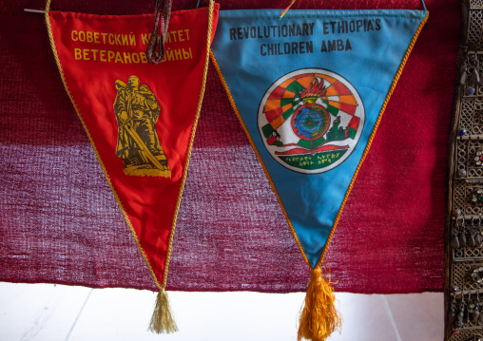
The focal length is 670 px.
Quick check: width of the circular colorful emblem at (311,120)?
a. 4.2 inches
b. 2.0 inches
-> a.
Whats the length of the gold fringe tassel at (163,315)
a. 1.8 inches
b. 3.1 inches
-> a.
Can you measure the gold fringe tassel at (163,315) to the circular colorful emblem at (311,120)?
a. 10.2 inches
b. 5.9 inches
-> a.
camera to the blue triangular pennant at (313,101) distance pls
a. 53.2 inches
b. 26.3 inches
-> b.
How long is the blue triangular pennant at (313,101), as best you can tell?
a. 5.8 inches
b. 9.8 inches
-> b.
